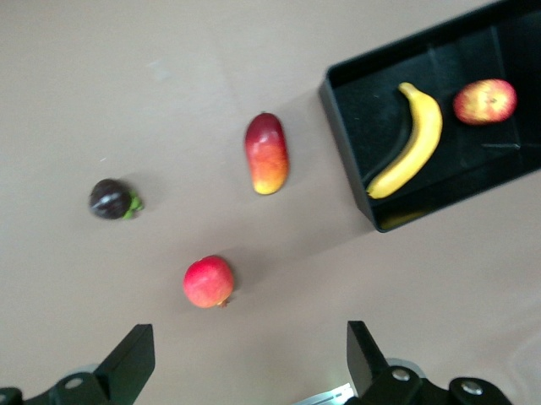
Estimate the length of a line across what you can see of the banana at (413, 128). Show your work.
Real span ≈ 15.4 cm
Opposite edges: (394, 191), (424, 94)
Span in pixels = √((424 − 394)² + (191 − 94)²) = 102 px
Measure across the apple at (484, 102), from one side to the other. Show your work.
Real span ≈ 6.4 cm
Opposite edges: (481, 80), (488, 123)
Span in pixels = √((488 − 481)² + (123 − 80)²) = 44 px
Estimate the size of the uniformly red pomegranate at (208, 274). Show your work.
Real span ≈ 7.9 cm
Opposite edges: (208, 256), (208, 307)
Span in pixels = 307 − 256 = 51 px
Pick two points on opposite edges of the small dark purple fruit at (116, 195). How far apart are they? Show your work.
Real span ≈ 5.6 cm
Opposite edges: (116, 180), (116, 218)
Span in pixels = 218 − 180 = 38 px
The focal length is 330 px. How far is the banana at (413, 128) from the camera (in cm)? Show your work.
Distance from the camera = focal length × real span ÷ span in pixels = 330 × 15.4 ÷ 102 = 49.8 cm
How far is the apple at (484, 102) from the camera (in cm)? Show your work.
Distance from the camera = focal length × real span ÷ span in pixels = 330 × 6.4 ÷ 44 = 48.0 cm
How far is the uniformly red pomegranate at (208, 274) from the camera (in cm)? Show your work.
Distance from the camera = focal length × real span ÷ span in pixels = 330 × 7.9 ÷ 51 = 51.1 cm
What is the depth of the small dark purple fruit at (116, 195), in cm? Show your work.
Distance from the camera = focal length × real span ÷ span in pixels = 330 × 5.6 ÷ 38 = 48.6 cm
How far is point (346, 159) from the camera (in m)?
0.497
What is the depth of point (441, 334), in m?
0.622
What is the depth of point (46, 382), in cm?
58.0
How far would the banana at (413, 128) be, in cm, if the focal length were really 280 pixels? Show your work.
Distance from the camera = focal length × real span ÷ span in pixels = 280 × 15.4 ÷ 102 = 42.3 cm
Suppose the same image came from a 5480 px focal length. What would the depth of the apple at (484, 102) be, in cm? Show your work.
Distance from the camera = focal length × real span ÷ span in pixels = 5480 × 6.4 ÷ 44 = 797.1 cm
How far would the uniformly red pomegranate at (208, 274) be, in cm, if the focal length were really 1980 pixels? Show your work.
Distance from the camera = focal length × real span ÷ span in pixels = 1980 × 7.9 ÷ 51 = 306.7 cm
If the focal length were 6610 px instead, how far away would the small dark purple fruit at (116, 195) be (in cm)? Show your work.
Distance from the camera = focal length × real span ÷ span in pixels = 6610 × 5.6 ÷ 38 = 974.1 cm
